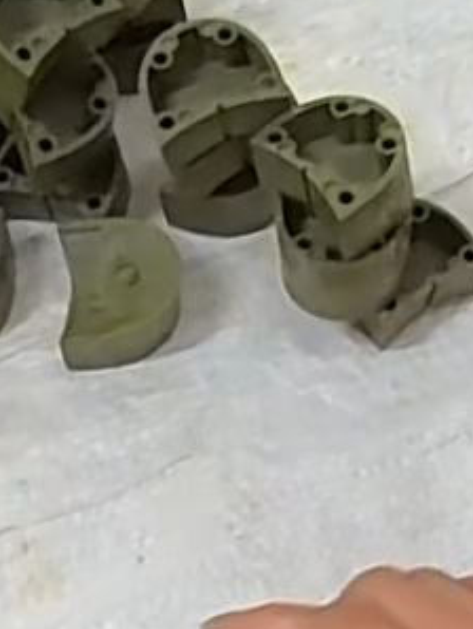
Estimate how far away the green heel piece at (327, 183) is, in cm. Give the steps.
Edge pixels: (342, 95), (343, 259)
True size ≈ 5.3 cm
Apparent size = sqrt((343 - 342)^2 + (259 - 95)^2) = 164 px
Focal length ≈ 1200 px
Distance = focal length * true size / apparent size = 1200 * 5.3 / 164 = 38.8 cm
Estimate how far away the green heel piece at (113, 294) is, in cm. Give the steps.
Edge pixels: (120, 218), (120, 367)
True size ≈ 5.1 cm
Apparent size = 367 - 218 = 149 px
Distance = focal length * true size / apparent size = 1200 * 5.1 / 149 = 41.1 cm
